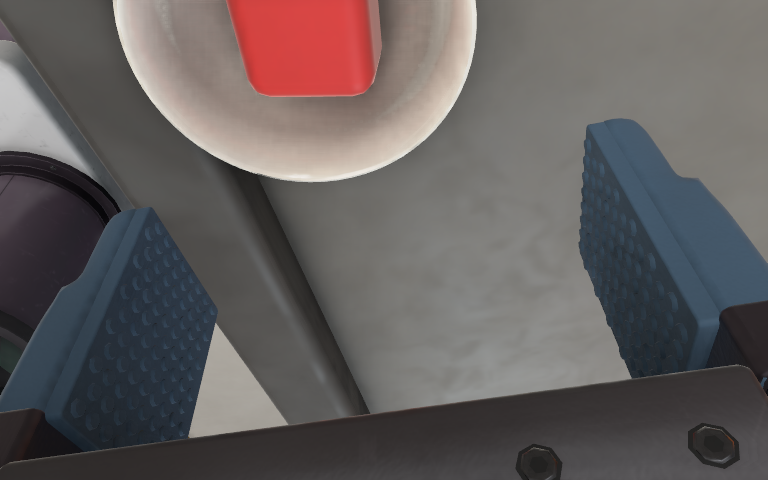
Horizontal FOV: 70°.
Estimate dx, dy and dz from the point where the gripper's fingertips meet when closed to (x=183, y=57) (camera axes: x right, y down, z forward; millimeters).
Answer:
(-69, -62, 65)

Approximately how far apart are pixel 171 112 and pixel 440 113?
9.2 centimetres

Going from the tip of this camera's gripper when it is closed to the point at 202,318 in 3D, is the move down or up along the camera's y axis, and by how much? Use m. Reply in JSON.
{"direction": "down", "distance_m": 0.022}

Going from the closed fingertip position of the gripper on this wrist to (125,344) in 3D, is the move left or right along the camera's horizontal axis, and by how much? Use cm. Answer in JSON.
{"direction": "left", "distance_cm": 4.7}

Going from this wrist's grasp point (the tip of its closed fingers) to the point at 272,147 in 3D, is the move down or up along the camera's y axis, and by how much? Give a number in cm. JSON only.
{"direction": "up", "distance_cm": 3.3}

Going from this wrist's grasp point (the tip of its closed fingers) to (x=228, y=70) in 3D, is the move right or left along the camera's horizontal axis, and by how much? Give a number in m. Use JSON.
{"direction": "left", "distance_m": 0.057}

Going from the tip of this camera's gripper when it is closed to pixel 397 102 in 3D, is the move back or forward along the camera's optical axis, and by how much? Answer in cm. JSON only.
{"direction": "forward", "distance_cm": 8.0}

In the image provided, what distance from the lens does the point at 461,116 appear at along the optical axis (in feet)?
0.806

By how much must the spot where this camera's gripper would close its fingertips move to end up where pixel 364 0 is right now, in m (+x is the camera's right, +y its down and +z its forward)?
(-0.004, -0.070, 0.035)

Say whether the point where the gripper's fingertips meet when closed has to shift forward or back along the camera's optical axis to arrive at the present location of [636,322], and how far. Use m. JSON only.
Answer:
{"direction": "back", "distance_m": 0.031}

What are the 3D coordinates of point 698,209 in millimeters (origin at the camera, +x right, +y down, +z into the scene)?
(51, -5, 89)

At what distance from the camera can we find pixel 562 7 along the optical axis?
0.213 m

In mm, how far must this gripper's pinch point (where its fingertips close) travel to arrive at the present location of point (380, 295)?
202

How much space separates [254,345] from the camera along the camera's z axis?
310 mm

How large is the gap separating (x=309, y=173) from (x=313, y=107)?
3.0 cm

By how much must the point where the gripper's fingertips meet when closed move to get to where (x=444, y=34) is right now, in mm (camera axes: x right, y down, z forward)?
(22, -68, 57)

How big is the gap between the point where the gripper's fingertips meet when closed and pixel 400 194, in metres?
0.146

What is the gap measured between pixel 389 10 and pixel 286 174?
71 mm

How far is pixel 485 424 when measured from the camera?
0.064 metres

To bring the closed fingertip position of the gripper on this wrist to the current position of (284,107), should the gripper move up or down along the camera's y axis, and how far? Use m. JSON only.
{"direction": "up", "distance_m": 0.050}
